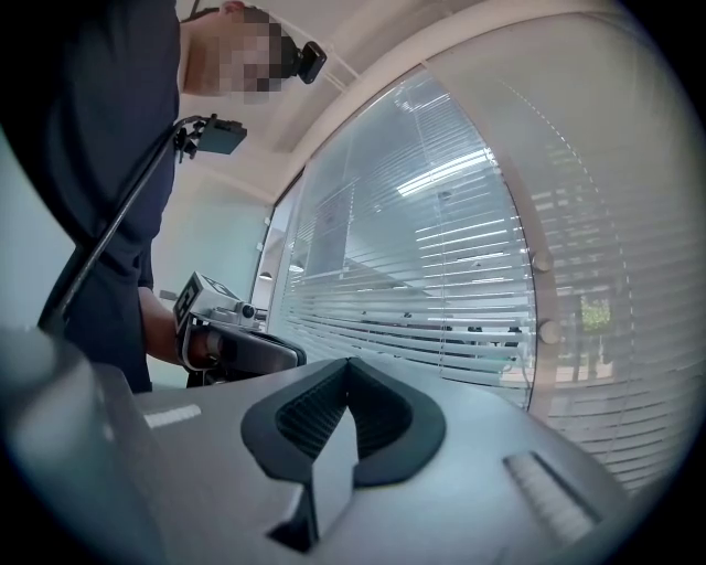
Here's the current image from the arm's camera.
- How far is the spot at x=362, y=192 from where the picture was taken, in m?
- about 0.554m
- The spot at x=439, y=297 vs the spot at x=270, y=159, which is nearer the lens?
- the spot at x=439, y=297
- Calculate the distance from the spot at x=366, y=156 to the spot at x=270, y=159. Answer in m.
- about 2.037m
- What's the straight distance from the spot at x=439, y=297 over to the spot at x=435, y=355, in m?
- about 0.109m
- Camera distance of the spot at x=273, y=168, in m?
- about 1.838m
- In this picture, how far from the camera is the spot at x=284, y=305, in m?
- about 0.806m
